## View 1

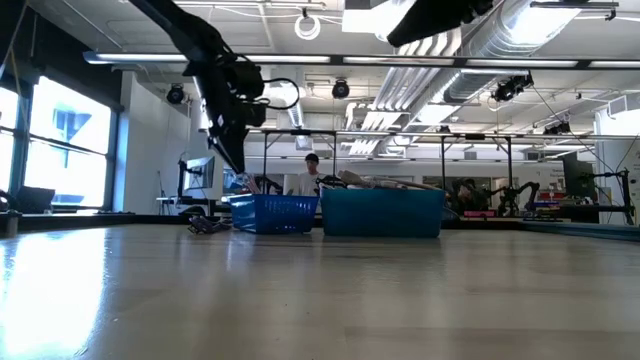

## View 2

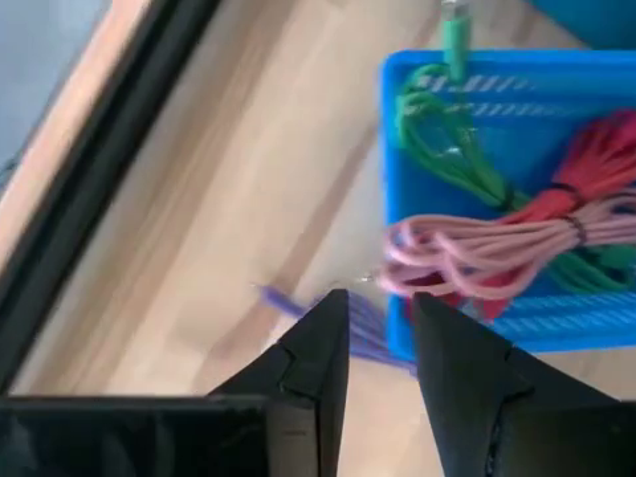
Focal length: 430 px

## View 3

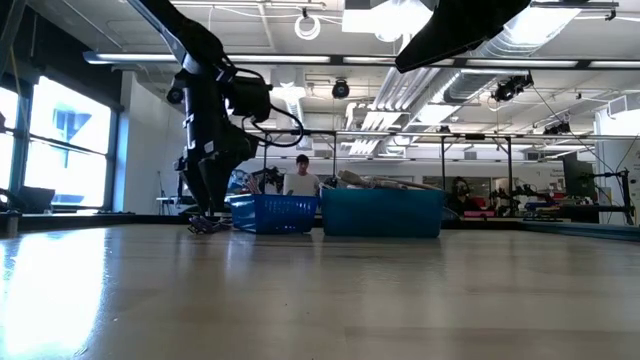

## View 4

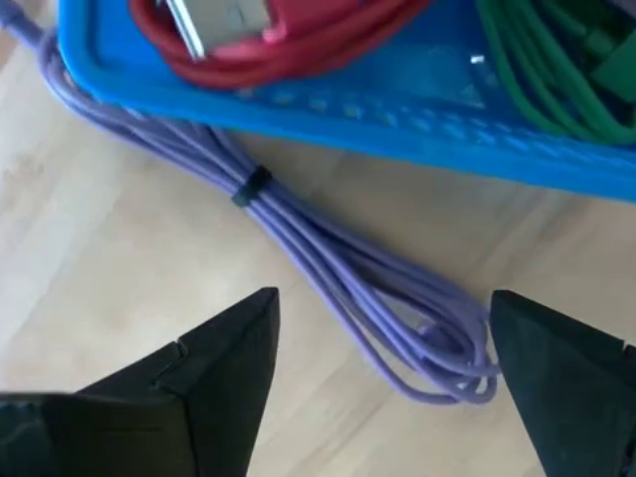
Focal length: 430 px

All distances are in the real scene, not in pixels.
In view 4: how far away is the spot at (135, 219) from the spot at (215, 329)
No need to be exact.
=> 7 cm
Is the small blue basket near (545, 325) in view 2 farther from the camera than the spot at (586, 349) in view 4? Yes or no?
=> yes
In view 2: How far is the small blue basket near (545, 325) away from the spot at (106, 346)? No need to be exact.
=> 20 cm
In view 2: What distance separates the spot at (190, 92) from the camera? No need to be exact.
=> 21 cm
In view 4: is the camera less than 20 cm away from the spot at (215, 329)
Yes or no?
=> yes
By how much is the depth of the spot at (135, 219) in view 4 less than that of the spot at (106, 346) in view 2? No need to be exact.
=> 7 cm
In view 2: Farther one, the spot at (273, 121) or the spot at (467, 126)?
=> the spot at (273, 121)
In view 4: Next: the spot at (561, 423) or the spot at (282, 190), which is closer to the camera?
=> the spot at (561, 423)
